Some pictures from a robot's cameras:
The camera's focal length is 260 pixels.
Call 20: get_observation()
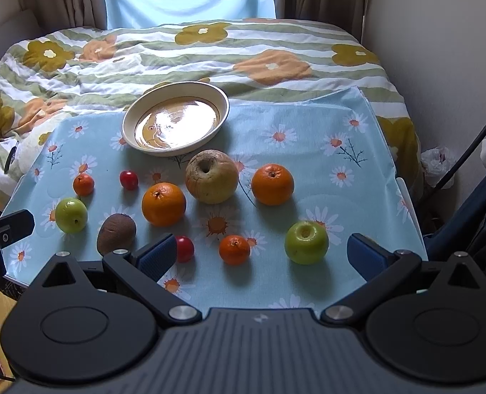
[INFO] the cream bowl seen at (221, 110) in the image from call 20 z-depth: 0.465 m
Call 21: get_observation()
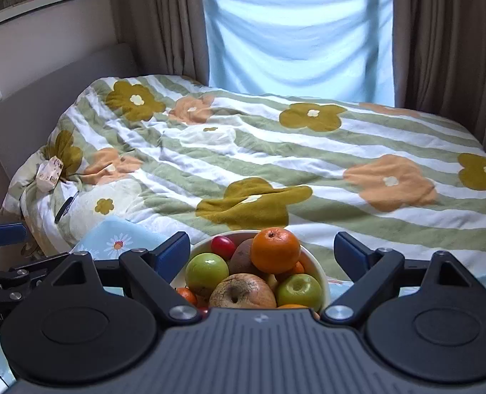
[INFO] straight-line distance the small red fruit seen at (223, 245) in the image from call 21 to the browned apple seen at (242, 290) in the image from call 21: 0.091 m
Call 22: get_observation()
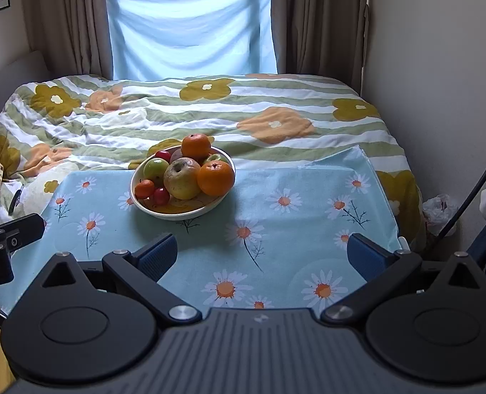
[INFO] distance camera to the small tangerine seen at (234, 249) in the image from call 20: 0.305 m
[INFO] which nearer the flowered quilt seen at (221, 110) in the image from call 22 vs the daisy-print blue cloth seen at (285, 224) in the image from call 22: The daisy-print blue cloth
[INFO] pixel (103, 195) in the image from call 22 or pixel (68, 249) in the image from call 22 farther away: Pixel (103, 195) in the image from call 22
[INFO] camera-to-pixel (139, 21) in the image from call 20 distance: 1.390 m
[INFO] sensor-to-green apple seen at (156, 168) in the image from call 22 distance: 0.468 m
